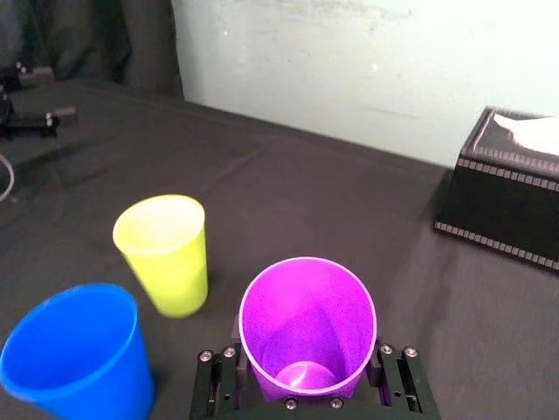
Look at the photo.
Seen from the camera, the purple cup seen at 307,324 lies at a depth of 187 mm.
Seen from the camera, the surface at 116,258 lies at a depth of 334 mm.
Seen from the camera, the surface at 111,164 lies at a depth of 477 mm.
